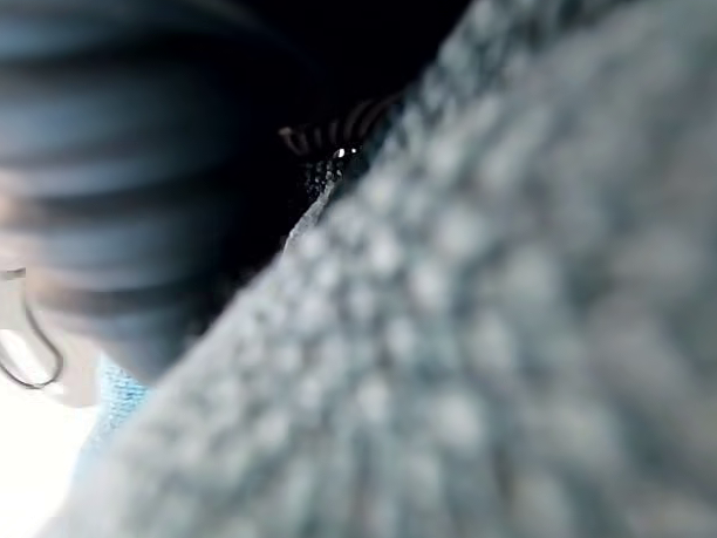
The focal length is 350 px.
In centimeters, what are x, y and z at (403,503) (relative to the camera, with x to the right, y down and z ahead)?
(0.5, 2.7, 3.9)

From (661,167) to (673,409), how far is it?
3.3 centimetres

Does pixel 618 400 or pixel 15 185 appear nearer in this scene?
pixel 618 400

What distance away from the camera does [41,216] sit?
68 millimetres

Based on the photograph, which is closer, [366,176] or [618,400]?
[618,400]

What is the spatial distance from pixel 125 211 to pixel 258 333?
38 millimetres

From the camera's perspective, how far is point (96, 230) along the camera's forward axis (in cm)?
6.9

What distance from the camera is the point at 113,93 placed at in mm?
61

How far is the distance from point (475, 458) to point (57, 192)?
3.30 inches

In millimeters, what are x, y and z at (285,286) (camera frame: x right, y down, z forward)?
(-12, 3, 60)

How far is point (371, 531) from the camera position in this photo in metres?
0.039

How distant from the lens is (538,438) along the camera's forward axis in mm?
39

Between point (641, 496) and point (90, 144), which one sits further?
point (90, 144)

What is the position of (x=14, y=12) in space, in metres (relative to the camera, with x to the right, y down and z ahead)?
(-0.066, -0.049, 0.067)

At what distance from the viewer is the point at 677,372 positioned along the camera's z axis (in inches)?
1.41

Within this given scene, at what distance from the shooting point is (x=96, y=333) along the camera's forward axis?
0.245 ft

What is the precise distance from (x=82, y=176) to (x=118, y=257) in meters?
0.016

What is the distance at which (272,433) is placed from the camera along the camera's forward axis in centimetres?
4.9

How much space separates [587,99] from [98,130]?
76 millimetres

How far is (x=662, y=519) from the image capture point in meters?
0.044

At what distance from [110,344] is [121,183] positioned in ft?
0.107
